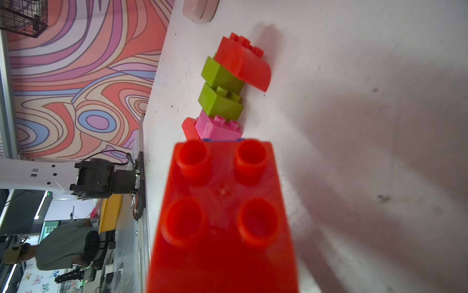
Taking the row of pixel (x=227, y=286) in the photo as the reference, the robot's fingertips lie above it.
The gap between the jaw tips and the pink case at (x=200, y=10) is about 27.2 cm.
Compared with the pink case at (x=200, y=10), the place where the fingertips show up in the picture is lower.
